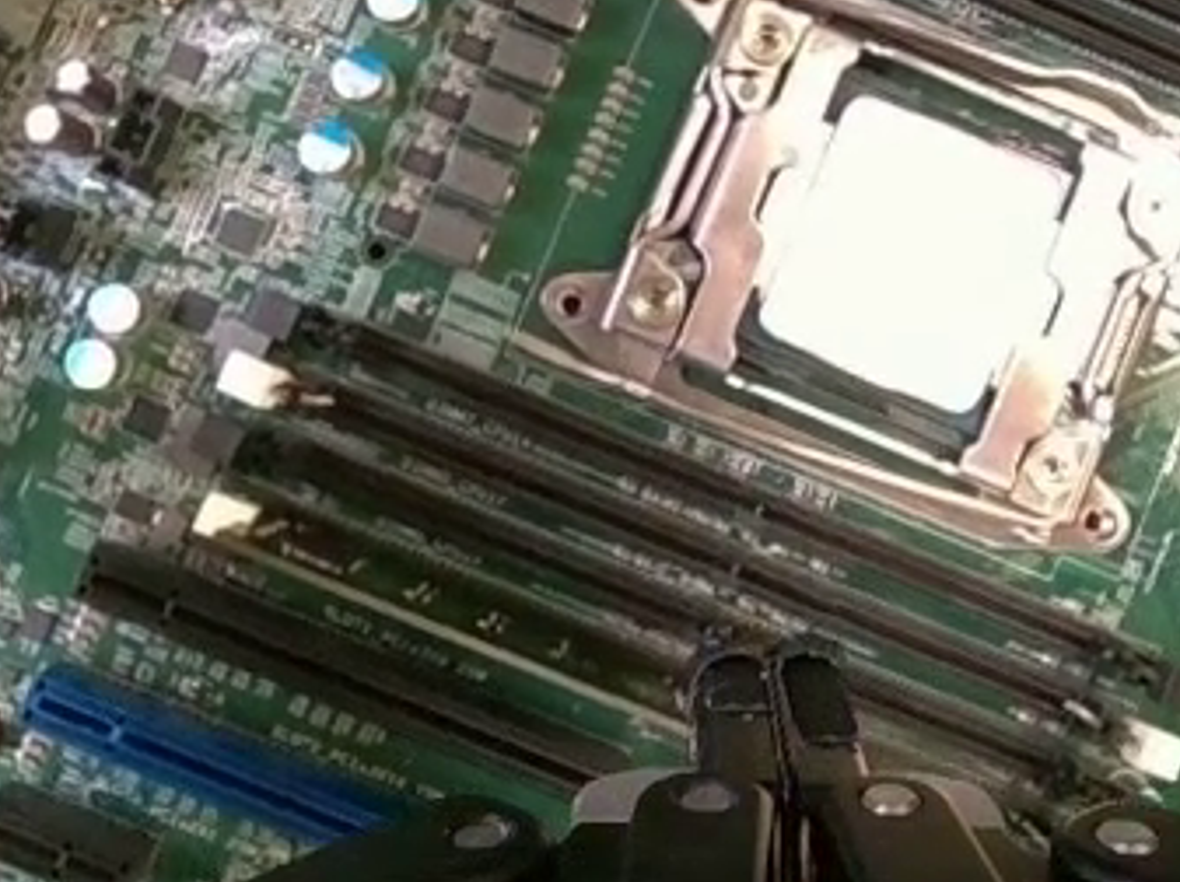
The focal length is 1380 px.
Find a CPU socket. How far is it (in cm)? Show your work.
Position in the image: (898, 267)
Edge pixels: (668, 158), (1142, 348)
Apparent size = √((1142 - 668)² + (348 - 158)²) = 511 px
True size ≈ 8.3 cm
Depth = focal length · true size / apparent size = 1380 · 8.3 / 511 = 22.4 cm
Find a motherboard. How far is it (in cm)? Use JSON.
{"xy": [572, 232], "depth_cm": 22.5}
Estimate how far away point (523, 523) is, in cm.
22.2
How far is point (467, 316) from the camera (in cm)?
22.4
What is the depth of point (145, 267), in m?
0.222
